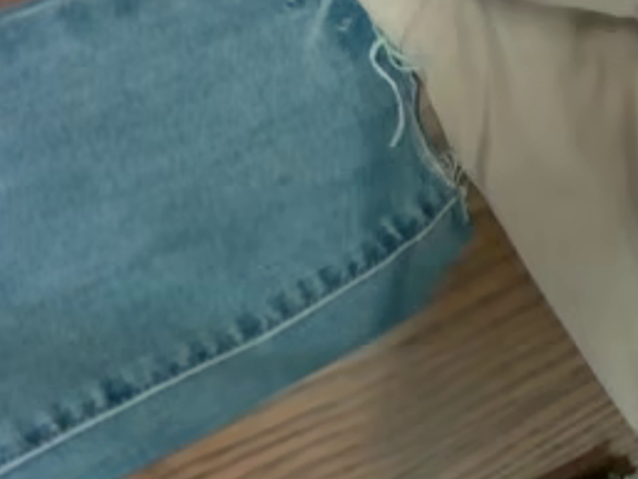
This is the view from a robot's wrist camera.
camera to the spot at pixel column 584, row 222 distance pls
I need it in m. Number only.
0.251

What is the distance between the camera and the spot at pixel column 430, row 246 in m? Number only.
0.272

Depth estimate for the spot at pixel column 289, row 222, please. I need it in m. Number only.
0.278

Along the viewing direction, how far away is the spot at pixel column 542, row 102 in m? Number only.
0.248

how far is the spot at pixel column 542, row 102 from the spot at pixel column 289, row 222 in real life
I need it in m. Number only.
0.092

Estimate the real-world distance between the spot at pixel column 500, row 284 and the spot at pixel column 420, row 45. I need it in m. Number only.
0.083

